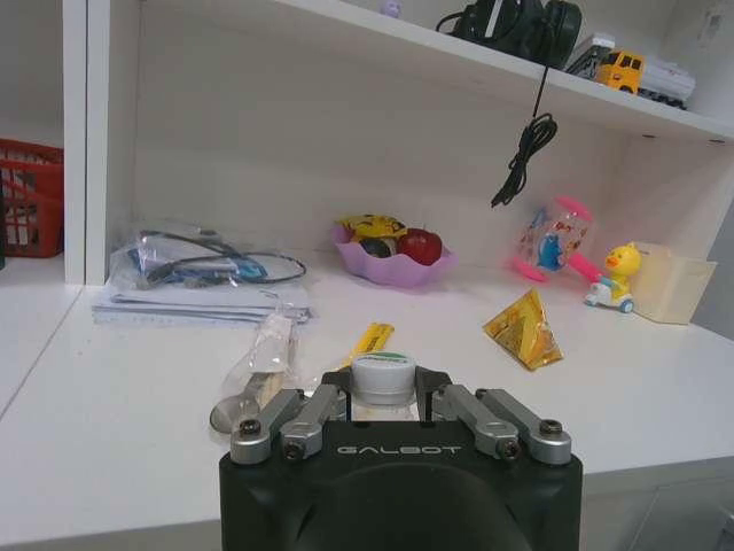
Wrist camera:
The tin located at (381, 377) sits 19.4 centimetres from the camera.
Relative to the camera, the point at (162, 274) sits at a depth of 49.8 centimetres.
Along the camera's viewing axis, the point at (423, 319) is 59.3 centimetres out.
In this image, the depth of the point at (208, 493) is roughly 25.6 centimetres.
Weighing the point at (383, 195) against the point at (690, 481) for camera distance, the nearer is the point at (690, 481).
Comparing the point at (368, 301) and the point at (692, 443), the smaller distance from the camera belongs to the point at (692, 443).
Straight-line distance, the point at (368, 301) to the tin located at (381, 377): 42.9 centimetres.
